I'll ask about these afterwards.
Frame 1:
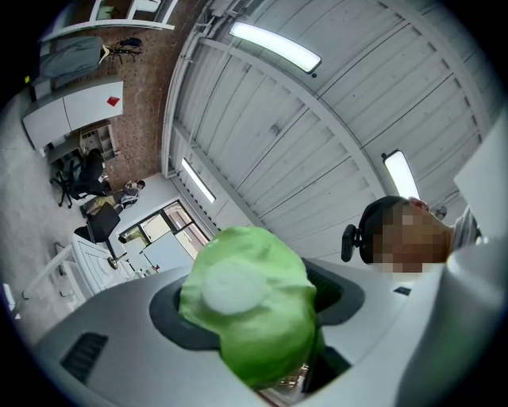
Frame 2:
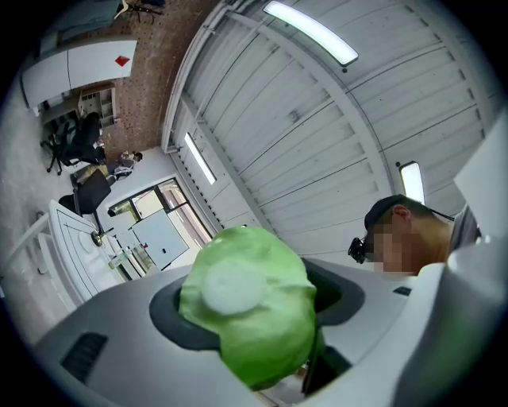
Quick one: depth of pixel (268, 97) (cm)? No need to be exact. 127 cm.
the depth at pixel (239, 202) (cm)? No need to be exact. 256 cm.
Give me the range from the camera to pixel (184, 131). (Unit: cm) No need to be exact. 255 cm.
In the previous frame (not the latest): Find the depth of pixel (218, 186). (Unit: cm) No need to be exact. 261 cm.
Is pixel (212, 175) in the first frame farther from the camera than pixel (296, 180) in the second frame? Yes.
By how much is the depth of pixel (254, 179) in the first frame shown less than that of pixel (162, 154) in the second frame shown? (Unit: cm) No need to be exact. 102 cm.
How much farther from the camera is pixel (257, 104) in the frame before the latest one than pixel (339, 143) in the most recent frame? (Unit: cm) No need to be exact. 22 cm.
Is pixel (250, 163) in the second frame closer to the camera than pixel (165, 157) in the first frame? Yes.
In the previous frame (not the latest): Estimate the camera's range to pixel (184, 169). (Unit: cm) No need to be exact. 312 cm.
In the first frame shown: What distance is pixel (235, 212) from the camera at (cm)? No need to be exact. 269 cm.
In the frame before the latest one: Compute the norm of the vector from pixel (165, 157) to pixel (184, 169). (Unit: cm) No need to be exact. 63 cm.
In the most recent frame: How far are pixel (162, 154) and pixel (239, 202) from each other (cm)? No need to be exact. 297 cm.
